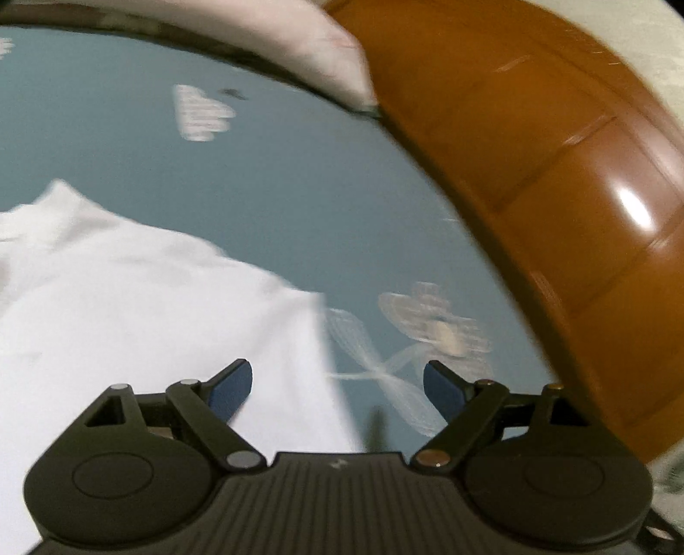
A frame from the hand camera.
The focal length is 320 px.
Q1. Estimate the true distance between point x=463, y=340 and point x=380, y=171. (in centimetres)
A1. 31.3

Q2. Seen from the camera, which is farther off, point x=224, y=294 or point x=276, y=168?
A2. point x=276, y=168

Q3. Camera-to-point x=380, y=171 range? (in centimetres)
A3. 50.9

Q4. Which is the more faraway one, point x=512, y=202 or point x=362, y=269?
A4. point x=512, y=202

